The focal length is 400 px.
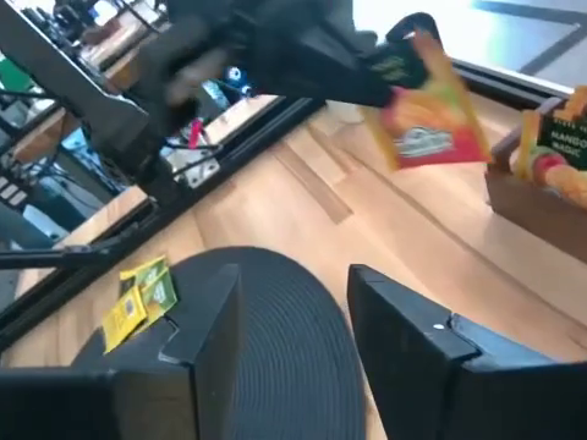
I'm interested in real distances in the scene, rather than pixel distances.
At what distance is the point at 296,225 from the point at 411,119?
245 mm

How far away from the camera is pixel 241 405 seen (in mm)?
337

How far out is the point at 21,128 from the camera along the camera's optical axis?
4.686 ft

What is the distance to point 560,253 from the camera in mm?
300

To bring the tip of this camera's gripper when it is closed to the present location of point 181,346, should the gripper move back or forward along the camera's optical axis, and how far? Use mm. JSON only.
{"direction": "back", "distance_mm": 48}

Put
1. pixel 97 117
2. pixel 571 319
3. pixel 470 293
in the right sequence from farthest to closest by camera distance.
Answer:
pixel 97 117
pixel 470 293
pixel 571 319

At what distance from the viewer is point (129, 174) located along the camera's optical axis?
0.50m

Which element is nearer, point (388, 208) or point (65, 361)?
point (388, 208)

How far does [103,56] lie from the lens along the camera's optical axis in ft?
4.84

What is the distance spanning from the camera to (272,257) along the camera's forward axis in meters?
0.43

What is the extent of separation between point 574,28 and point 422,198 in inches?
68.46

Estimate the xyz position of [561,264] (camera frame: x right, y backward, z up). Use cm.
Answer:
(18.9, -29.4, -3.2)

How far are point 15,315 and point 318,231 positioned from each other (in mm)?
505

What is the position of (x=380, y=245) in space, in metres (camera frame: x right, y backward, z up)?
(0.080, -0.377, -0.023)

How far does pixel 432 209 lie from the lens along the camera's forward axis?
0.38 m

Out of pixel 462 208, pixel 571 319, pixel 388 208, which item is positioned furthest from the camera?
pixel 388 208

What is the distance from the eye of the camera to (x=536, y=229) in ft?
1.02

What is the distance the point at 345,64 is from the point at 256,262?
0.895 ft

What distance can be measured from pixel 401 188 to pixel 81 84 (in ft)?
1.23

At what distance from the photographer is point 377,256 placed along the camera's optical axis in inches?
14.62

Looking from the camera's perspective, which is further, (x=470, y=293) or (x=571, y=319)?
(x=470, y=293)

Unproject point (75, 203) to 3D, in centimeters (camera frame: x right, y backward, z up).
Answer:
(-99.8, -174.3, 7.6)

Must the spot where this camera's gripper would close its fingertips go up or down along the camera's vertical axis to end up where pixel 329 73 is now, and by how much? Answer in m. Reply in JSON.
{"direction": "up", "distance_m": 0.096}

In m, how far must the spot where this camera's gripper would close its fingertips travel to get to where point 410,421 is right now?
0.04

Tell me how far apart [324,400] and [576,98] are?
27.9 centimetres

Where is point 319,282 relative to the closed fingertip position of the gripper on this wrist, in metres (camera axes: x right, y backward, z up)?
(0.022, -0.271, -0.041)
